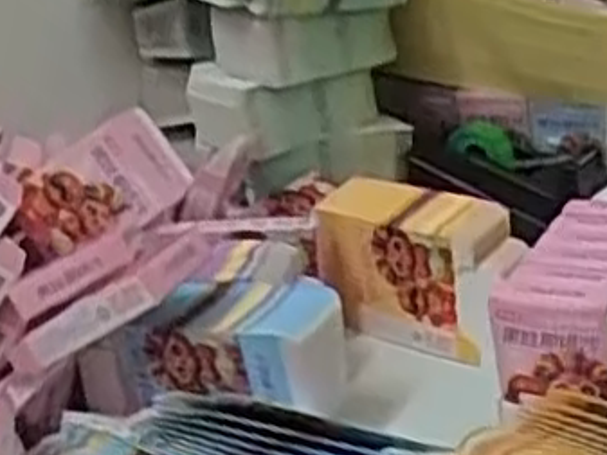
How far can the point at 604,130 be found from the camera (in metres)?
0.94

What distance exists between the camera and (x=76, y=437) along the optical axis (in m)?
0.64

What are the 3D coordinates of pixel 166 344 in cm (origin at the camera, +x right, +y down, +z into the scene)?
(-7.6, 6.5, 68.5)

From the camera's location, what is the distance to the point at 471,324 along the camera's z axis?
74.9cm

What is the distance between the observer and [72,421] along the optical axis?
2.154 ft

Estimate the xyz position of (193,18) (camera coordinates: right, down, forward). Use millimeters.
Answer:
(-81, -154, 899)

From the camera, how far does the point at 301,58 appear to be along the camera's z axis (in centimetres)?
92.6

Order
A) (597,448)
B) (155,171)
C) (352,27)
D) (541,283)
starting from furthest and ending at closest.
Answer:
(352,27)
(155,171)
(541,283)
(597,448)

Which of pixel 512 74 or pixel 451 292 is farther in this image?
pixel 512 74

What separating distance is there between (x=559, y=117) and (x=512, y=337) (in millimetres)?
343

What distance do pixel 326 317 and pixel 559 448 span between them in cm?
17.3

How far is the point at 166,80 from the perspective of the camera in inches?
38.51

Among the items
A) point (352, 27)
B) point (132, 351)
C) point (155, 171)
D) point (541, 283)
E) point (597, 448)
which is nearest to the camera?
point (597, 448)

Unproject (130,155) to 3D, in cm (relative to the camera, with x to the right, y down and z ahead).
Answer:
(-11.2, -4.7, 80.1)

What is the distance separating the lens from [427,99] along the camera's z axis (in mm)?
994

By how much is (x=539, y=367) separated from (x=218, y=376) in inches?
7.00

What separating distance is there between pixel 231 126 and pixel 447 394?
265mm

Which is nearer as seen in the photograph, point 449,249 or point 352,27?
point 449,249

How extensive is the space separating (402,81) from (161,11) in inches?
9.29

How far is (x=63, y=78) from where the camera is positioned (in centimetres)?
104.7

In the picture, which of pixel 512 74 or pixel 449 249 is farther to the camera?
pixel 512 74

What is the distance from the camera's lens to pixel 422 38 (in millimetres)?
991

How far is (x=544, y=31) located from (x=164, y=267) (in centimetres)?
35.8
